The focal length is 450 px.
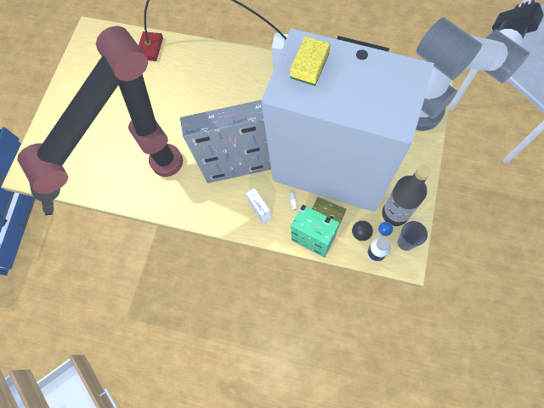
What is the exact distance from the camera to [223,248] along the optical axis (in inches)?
84.14

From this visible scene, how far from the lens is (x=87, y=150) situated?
4.525ft

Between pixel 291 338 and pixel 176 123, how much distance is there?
1.107 metres

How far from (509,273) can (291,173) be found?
136.9cm

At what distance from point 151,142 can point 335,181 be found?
48.4cm

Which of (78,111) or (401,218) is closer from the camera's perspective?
(78,111)

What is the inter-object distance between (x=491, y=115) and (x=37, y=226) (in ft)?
7.770

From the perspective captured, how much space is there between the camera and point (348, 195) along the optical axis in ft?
3.992

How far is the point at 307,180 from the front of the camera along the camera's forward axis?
1.215 meters

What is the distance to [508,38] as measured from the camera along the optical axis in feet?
3.856

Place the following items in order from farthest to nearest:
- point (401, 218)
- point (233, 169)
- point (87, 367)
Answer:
1. point (87, 367)
2. point (233, 169)
3. point (401, 218)

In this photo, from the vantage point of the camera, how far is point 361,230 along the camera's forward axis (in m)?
1.190

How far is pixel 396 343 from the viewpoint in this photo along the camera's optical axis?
1.953 m

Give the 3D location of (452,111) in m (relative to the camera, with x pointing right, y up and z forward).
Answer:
(0.934, 0.477, 2.305)

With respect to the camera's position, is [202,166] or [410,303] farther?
[410,303]

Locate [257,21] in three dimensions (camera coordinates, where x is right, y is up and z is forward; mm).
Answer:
(-86, 1049, 2564)

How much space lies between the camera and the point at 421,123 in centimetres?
130.5

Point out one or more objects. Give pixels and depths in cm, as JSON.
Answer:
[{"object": "sponge", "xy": [309, 60], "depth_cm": 89.4}, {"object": "cup", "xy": [412, 235], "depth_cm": 121.6}, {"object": "ball", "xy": [362, 230], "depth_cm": 118.9}, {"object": "box", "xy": [314, 230], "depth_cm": 109.9}]
